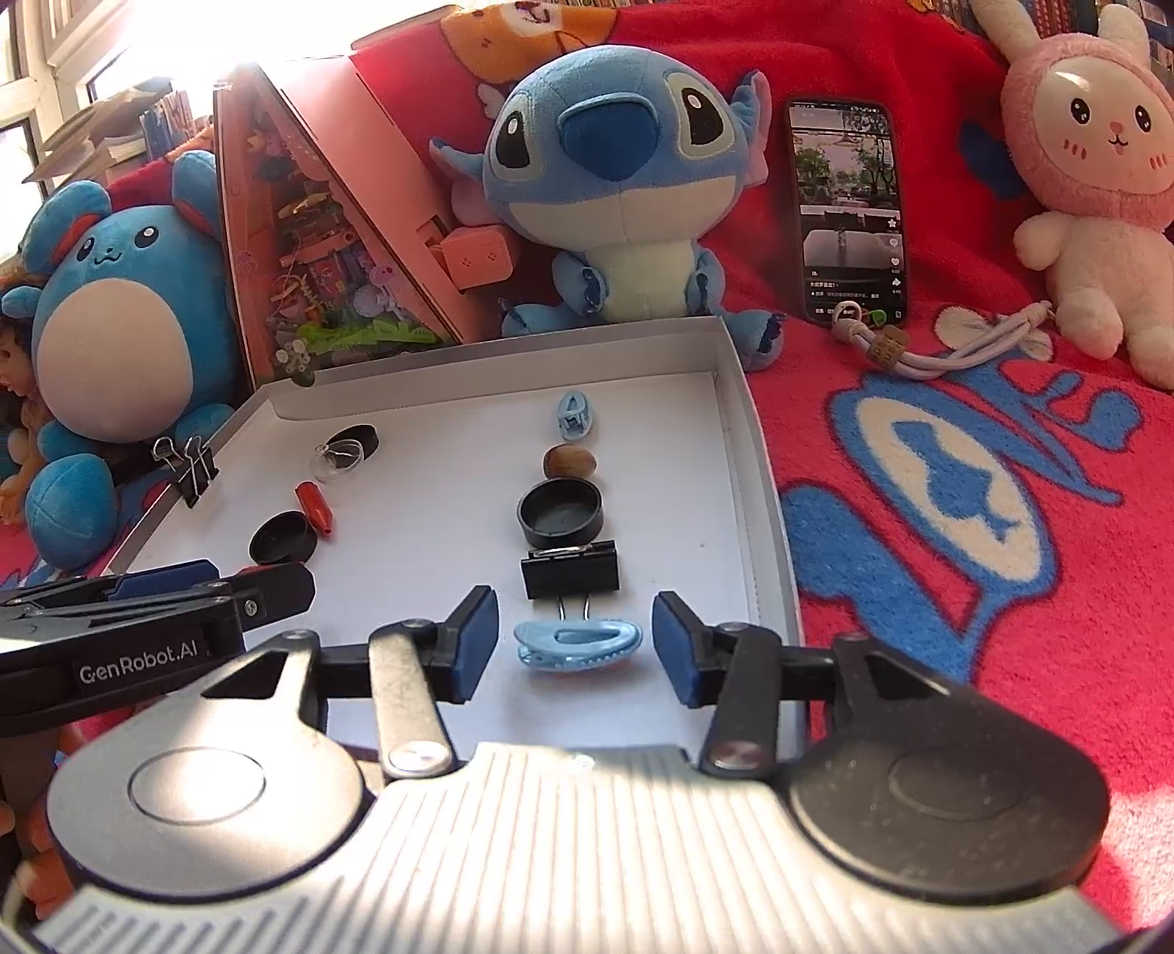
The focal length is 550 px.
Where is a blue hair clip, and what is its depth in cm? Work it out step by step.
Position in the image: (577, 644)
Edges: (516, 647), (641, 644)
Size in pixels = sqrt((641 - 516)^2 + (647 - 644)^2) = 125 px
Real size: about 3.9 cm
Distance = focal length * real size / size in pixels = 550 * 3.9 / 125 = 17.2 cm
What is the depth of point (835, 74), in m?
0.274
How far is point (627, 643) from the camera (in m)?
0.162
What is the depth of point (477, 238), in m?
0.295
